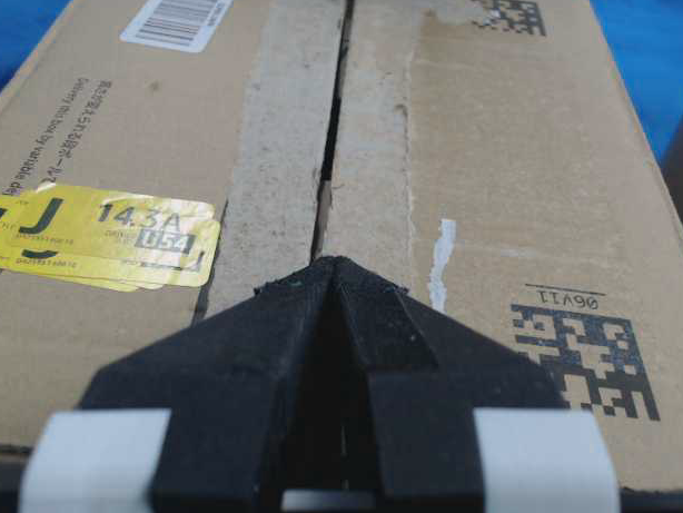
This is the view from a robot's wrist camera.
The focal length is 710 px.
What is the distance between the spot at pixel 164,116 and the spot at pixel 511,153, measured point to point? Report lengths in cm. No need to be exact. 11
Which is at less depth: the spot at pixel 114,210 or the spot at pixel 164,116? spot at pixel 114,210
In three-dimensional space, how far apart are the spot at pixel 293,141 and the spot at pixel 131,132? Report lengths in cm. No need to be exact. 5
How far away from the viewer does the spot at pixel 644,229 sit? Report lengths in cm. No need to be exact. 20
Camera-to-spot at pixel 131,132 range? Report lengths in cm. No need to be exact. 21
